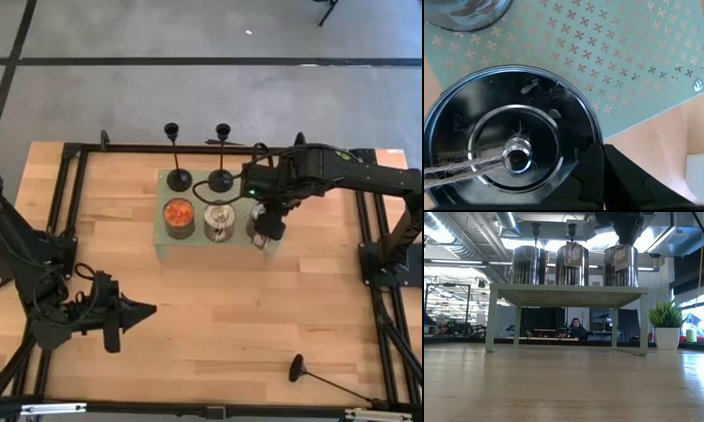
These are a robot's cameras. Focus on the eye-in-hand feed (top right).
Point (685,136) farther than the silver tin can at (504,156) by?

246 millimeters

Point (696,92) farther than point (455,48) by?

32 millimeters

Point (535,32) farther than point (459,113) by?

64 millimeters

